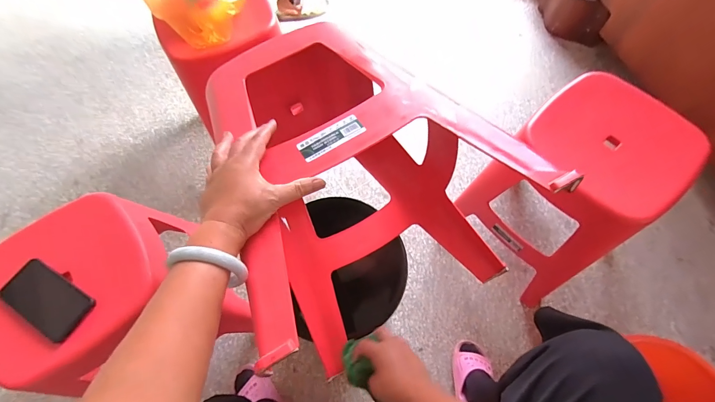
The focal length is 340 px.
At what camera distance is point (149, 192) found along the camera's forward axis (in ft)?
3.859

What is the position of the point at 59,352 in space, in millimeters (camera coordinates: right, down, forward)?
(-473, 241, 546)

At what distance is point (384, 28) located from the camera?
1562 millimetres

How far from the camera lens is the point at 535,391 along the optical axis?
45.9 centimetres

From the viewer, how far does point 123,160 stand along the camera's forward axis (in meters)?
1.210

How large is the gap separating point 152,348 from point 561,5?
169.5 cm

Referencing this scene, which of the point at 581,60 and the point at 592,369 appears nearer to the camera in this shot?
the point at 592,369

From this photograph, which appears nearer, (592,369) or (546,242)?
(592,369)

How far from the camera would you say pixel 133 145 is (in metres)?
1.230

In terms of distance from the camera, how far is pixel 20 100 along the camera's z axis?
1.292 metres

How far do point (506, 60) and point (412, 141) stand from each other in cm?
99.5

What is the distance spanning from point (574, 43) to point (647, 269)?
94.8 centimetres

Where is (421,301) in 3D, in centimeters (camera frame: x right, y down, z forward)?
(18.6, 29.1, 99.4)

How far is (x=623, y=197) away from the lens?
619 mm

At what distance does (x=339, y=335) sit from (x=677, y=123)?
2.483 ft

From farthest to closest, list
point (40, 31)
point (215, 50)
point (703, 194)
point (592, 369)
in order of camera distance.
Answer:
1. point (40, 31)
2. point (703, 194)
3. point (215, 50)
4. point (592, 369)

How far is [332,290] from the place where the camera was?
2.197 feet

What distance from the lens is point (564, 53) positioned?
4.600ft

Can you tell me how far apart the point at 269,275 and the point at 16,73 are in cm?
172.2

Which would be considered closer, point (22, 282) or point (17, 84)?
point (22, 282)

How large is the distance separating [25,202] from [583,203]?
5.235ft

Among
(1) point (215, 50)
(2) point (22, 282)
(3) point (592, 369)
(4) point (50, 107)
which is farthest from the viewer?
(4) point (50, 107)

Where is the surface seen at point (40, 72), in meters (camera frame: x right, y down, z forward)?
(-1.265, -0.515, 1.375)
